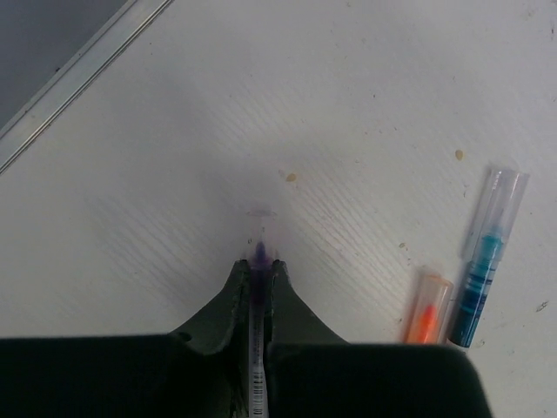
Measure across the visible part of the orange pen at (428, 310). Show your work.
Actual size ≈ 1.3 cm
Opposite edges: (415, 307), (444, 314)
Size in pixels = √((444 − 415)² + (314 − 307)²) = 30 px
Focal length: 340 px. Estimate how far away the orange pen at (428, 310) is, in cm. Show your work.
Depth = focal length × actual size / size in pixels = 340 × 1.3 / 30 = 14.7 cm
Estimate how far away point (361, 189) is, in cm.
15.0
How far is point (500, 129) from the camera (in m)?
0.150
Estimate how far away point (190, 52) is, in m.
0.140
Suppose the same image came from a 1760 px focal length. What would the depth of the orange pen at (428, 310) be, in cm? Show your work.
Depth = focal length × actual size / size in pixels = 1760 × 1.3 / 30 = 76.3 cm
